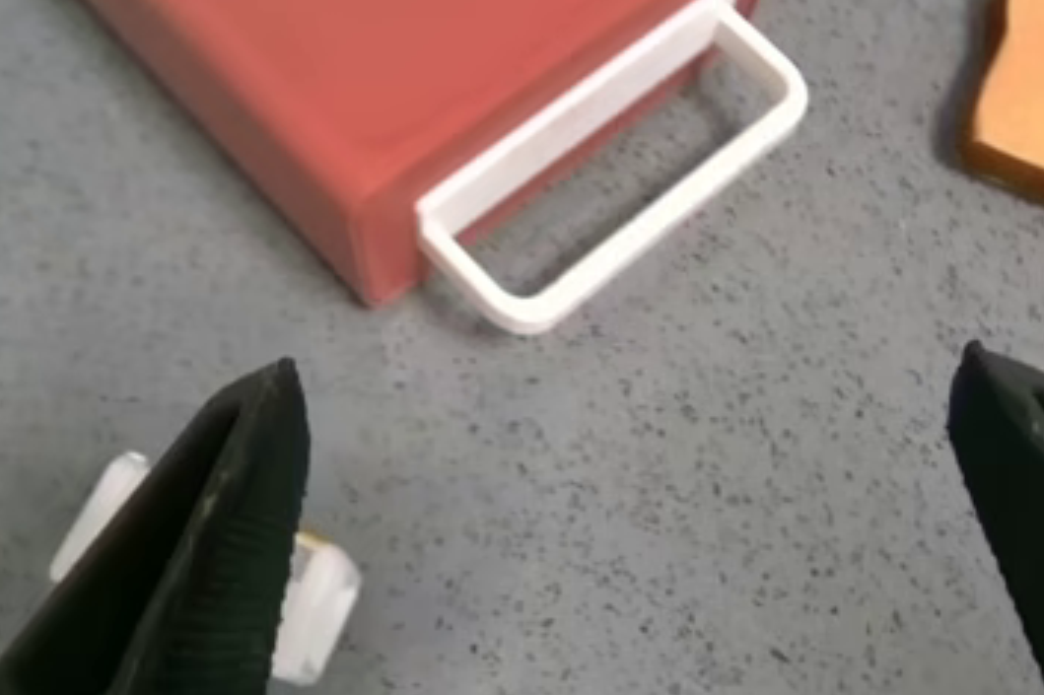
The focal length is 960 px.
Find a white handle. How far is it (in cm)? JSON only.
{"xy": [705, 25], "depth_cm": 35.0}
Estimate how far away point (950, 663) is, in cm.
33.0
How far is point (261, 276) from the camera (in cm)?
35.3
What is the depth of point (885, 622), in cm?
33.3
